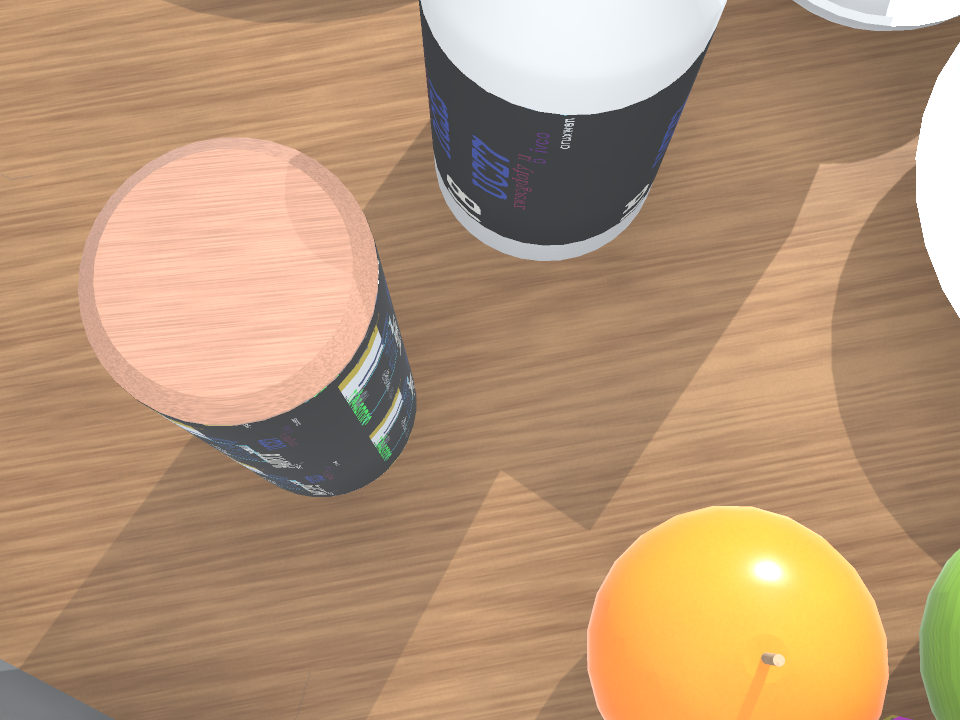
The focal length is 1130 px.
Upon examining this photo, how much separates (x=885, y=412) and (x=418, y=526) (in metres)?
0.139

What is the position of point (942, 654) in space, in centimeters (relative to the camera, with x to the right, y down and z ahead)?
(11.1, 7.1, 27.0)

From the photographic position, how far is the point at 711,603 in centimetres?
25.2

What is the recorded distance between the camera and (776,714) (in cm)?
24.5

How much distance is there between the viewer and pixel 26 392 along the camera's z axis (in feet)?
1.073

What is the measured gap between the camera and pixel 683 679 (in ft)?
0.818

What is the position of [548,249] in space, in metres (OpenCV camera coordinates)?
(0.020, -0.032, 0.325)

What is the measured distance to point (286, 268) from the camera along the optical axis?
195 mm

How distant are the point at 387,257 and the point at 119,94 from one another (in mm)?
99

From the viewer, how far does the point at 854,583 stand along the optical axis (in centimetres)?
26.2

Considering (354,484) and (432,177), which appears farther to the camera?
(432,177)

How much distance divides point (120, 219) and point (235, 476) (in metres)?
0.137

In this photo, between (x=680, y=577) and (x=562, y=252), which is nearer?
(x=680, y=577)

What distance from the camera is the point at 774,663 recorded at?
9.31 inches

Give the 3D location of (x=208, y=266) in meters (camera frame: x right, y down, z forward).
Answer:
(-0.047, -0.016, 0.196)

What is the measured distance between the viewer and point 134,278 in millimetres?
195

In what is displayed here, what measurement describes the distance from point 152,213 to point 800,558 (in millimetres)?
161

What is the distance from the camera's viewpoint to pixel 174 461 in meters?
0.323

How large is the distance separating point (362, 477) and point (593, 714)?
0.091 metres

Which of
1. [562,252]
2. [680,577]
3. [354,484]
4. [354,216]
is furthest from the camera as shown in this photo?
[562,252]

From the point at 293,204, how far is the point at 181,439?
0.146 metres

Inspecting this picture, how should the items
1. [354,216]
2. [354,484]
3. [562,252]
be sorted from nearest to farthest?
[354,216] < [354,484] < [562,252]
